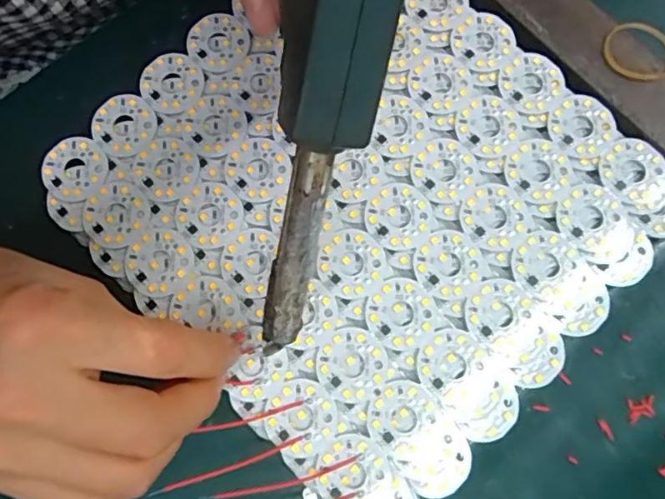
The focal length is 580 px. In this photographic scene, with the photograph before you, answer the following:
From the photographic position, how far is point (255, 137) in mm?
272

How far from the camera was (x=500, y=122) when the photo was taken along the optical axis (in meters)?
0.275

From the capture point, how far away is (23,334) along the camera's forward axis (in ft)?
0.596

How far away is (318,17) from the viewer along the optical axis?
155 millimetres

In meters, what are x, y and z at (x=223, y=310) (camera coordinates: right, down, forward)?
(-0.050, 0.026, 0.262)

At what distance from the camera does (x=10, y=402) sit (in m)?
0.184

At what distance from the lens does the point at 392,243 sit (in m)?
0.267

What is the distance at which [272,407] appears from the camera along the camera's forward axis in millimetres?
259

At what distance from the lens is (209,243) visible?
26.6cm

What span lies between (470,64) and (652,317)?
0.475 feet

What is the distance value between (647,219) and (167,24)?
255 millimetres

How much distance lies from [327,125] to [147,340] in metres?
0.097

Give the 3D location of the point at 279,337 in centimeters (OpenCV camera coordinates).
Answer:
(-2.1, 3.2, 22.7)

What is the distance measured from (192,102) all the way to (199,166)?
1.30 inches

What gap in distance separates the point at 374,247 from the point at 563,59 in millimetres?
130

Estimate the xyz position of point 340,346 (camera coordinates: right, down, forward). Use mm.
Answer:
(3, 41, 261)

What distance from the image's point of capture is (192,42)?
0.275m

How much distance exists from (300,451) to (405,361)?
59 millimetres
